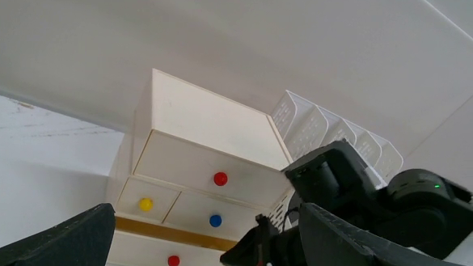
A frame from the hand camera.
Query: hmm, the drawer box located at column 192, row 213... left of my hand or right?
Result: Left.
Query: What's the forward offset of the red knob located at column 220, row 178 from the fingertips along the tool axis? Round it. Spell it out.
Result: Nineteen centimetres.
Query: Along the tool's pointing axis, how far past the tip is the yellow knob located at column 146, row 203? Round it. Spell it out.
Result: Seventeen centimetres.
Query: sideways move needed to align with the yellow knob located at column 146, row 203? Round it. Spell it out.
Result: Nine centimetres left.
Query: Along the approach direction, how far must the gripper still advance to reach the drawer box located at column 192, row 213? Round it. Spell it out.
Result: Seventeen centimetres.
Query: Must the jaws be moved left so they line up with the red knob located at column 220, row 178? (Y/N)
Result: N.
